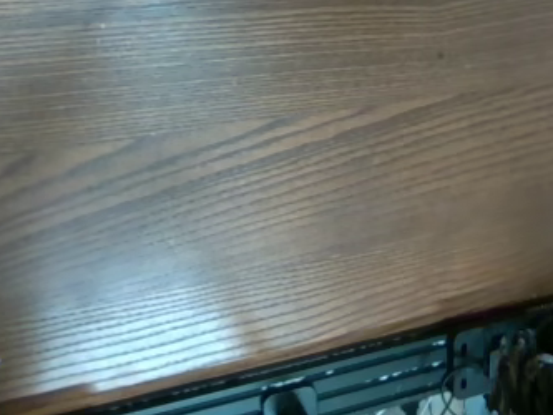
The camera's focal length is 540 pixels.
Prompt: Depth of pixel (x=386, y=271) from the viewer (inches)? A rough figure will do.
Response: 19

Prompt: i need the depth for pixel (x=306, y=39)
Answer in inches. A rough figure will do.
Response: 16

Prompt: distance camera pixel (x=156, y=264)
Answer in inches. A rough figure will do.
Response: 16

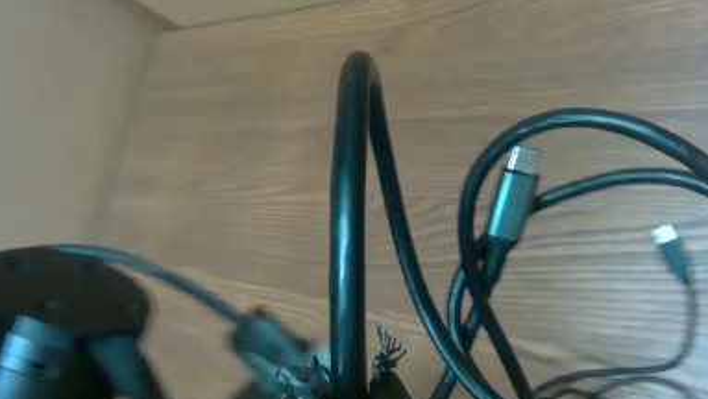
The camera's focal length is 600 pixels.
Prompt: Depth of pixel (x=431, y=76) from the viewer (inches)? A rough figure will do.
Response: 26

Prompt: i need the depth for pixel (x=699, y=4)
Answer in inches. A rough figure will do.
Response: 20

Prompt: distance camera pixel (x=476, y=32)
Answer in inches. A rough figure will do.
Response: 25

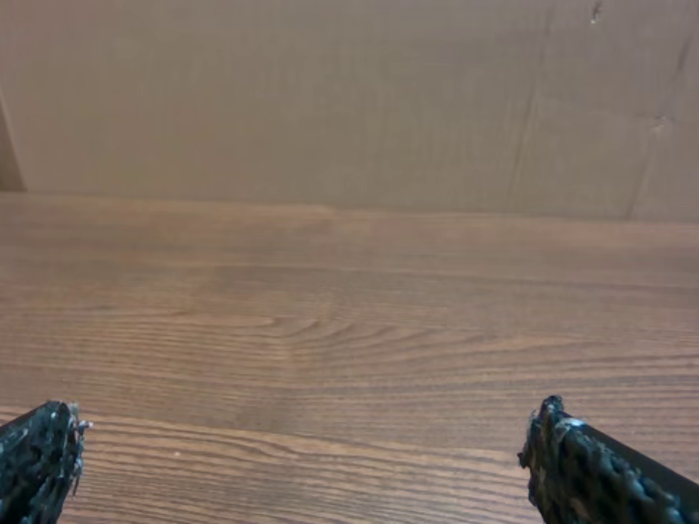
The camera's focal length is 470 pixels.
Prompt: Depth of pixel (x=85, y=360) from the viewer (inches)? A rough figure will do.
Response: 14

Prompt: i need the depth for pixel (x=447, y=425)
Answer in inches. A rough figure will do.
Response: 12

Prompt: distance camera pixel (x=388, y=85)
Answer in inches. A rough figure will do.
Response: 22

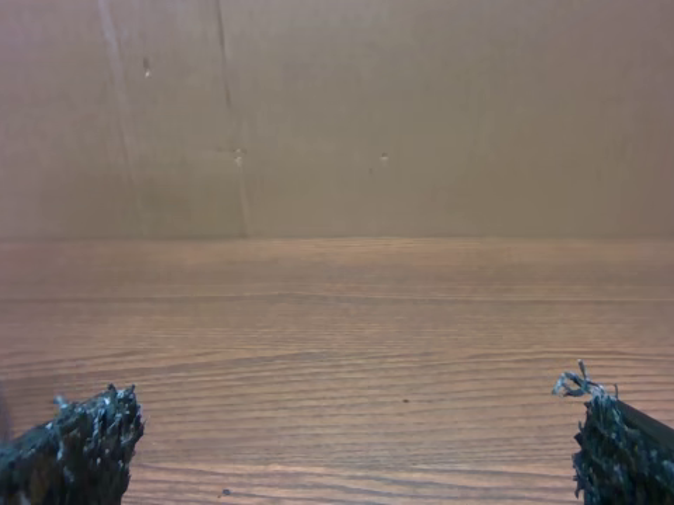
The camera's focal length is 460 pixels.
Prompt: Depth of pixel (x=600, y=428) from the viewer (inches)? A rough figure will do.
Response: 3

Prompt: i need the depth for pixel (x=124, y=75)
Answer in inches. A rough figure will do.
Response: 23

Prompt: distance camera pixel (x=423, y=334)
Answer in inches. A rough figure will do.
Response: 17

